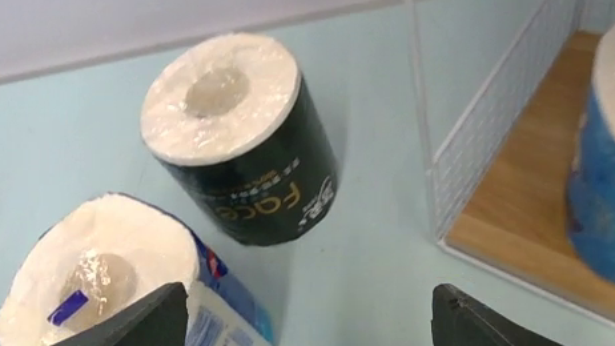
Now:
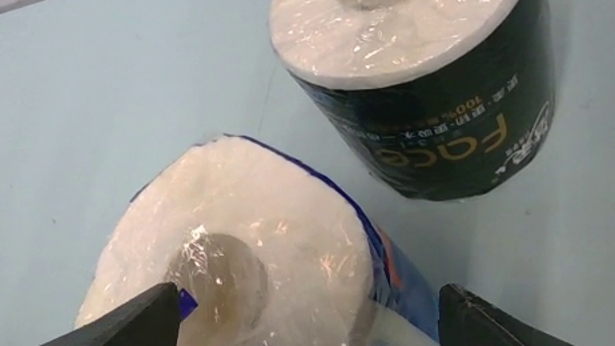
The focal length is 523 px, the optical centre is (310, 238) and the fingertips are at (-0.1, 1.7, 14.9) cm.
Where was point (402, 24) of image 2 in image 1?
[222, 126]
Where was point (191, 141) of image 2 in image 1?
[83, 198]
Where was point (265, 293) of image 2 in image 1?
[134, 285]
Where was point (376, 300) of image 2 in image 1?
[201, 281]
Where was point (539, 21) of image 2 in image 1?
[309, 126]
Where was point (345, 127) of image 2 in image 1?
[193, 192]
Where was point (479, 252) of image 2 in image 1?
[294, 281]
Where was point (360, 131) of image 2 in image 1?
[202, 194]
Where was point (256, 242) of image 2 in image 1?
[129, 256]
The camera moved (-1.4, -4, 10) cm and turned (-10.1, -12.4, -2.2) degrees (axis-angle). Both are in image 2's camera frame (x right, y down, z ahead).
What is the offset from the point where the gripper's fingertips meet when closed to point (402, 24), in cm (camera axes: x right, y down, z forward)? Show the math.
Match in image 1: (222, 126)
Lens distortion: small
Corrected for the turn = (222, 126) rotated by (10.1, 12.4, 2.2) degrees = (341, 25)
Parallax in x = 341 - 402 = -61 px
Pixels from centre = 341 - 310 = 31 px
Depth = (focal length * move right - pixels from centre * move ahead) / parallax = (523 * (-1.4) - 31 * 10) / (-61) = (-732.2 - 310) / (-61) = -1042.2 / (-61) = 17.1 cm
Right of the camera = (x - centre x) * depth / focal length = (402 - 310) * 17.1 / 523 = 3.0 cm
Down from the camera = (y - centre y) * depth / focal length = (24 - 238) * 17.1 / 523 = -7.0 cm
From the fingertips = (right, down, depth) - fingertips = (3.0, -7.0, 17.1) - (-0.1, 1.7, 14.9) = (3.1, -8.7, 2.2) cm
Between the fingers? no
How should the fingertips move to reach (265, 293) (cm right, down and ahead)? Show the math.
Match in image 1: (134, 285)
Lens distortion: small
Corrected for the turn = (134, 285) rotated by (10.1, 12.4, 2.2) degrees = (254, 188)
Parallax in y = 188 - 293 = -105 px
Pixels from centre = 188 - 238 = -50 px
Depth = (focal length * move down - pixels from centre * move ahead) / parallax = (523 * (-4) - (-50) * 10) / (-105) = (-2092 - (-500)) / (-105) = -1592 / (-105) = 15.2 cm
Right of the camera = (x - centre x) * depth / focal length = (265 - 310) * 15.2 / 523 = -1.3 cm
Down from the camera = (y - centre y) * depth / focal length = (293 - 238) * 15.2 / 523 = 1.6 cm
From the fingertips = (right, down, depth) - fingertips = (-1.3, 1.6, 15.2) - (-0.1, 1.7, 14.9) = (-1.2, -0.1, 0.3) cm
Between the fingers? yes
